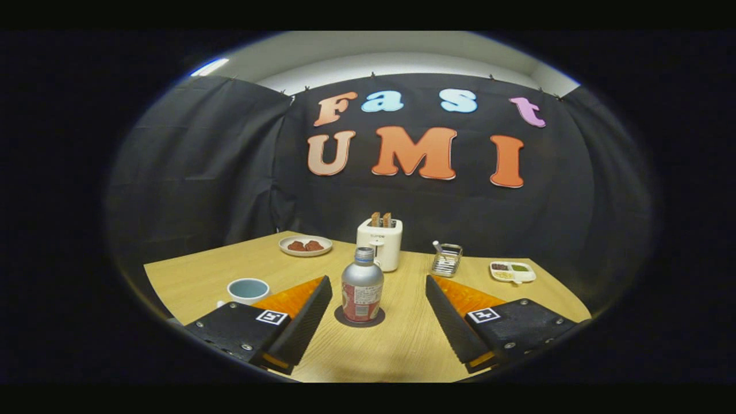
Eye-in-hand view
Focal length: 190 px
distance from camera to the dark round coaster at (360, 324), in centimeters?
About 30.3 cm
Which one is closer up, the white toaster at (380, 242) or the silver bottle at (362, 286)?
The silver bottle
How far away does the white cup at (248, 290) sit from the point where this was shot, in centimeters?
About 27.1 cm
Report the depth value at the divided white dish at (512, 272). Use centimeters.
About 48.5 cm
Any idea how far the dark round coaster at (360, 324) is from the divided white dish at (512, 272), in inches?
About 20.8 in
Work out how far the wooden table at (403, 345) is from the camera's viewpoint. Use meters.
About 0.245 m
